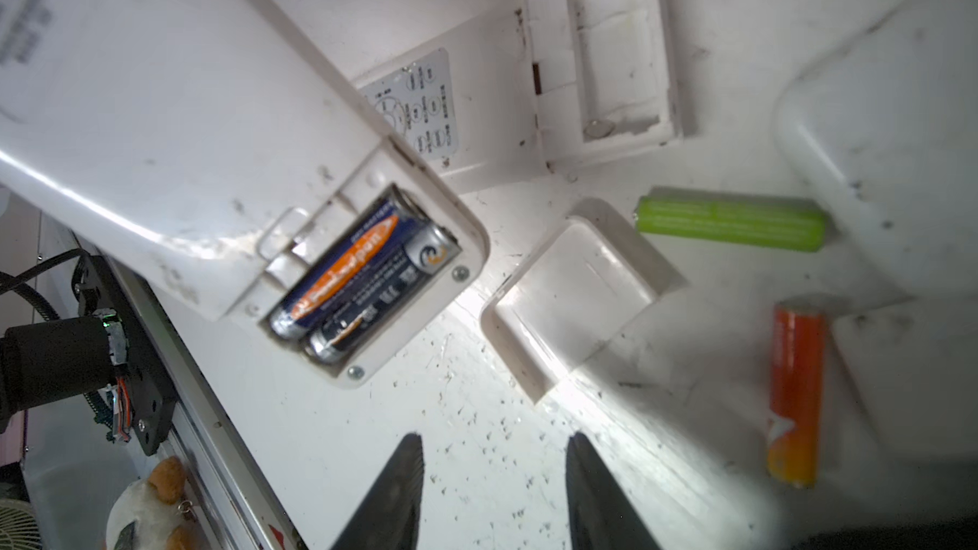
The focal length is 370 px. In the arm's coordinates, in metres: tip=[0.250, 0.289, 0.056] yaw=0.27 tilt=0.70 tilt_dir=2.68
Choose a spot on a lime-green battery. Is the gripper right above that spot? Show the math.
Lime-green battery: pixel (761, 224)
Where the gripper would land: (554, 390)
Offset right in the picture ≈ 0.060 m
Offset up in the picture ≈ 0.054 m
Picture right, in the arm's axes = (cos(yaw), sin(yaw)) = (cos(0.27), sin(0.27)) = (0.964, 0.267)
Picture up, in the arm's axes = (-sin(yaw), cos(yaw)) = (-0.267, 0.964)
Move = offset right * picture right + offset up * picture up = 0.060 * (0.964, 0.267) + 0.054 * (-0.267, 0.964) = (0.043, 0.068) m
Target = tip + move = (0.250, 0.289) + (0.043, 0.068) = (0.293, 0.357) m
Distance to move = sqrt(0.043^2 + 0.068^2) = 0.080 m
Lined up (within 0.02 m)? 0.080 >= 0.02, so no
